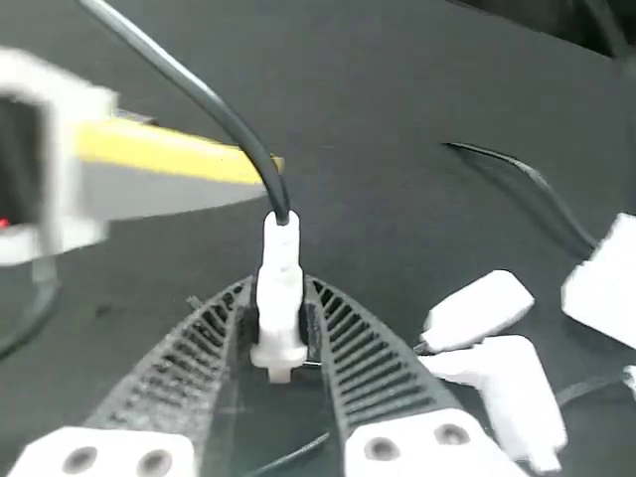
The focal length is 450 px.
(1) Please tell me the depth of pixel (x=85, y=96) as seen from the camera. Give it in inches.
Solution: Estimated at 4.8 in.
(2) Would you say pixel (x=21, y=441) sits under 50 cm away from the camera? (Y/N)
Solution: Y
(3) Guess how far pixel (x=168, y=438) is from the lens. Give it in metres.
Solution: Somewhere near 0.075 m.
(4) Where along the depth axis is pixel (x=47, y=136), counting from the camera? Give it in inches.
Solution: Approximately 4.6 in.
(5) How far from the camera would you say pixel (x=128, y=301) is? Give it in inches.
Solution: 10.4 in, roughly.
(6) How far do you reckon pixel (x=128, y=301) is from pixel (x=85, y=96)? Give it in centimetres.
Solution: It comes to 16.8 cm.
